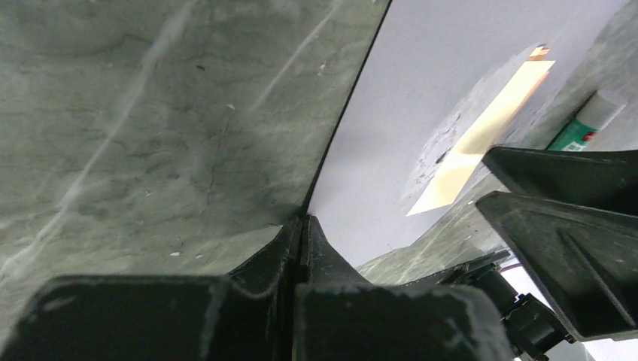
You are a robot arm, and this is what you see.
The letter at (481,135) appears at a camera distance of 0.19 m.
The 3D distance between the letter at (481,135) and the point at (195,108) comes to 0.16 m.
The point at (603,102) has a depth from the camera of 0.23 m.
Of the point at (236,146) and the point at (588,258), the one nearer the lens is the point at (236,146).
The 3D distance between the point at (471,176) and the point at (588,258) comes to 0.09 m.
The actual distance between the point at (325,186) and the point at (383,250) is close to 0.12 m.
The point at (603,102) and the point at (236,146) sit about 0.26 m from each other.
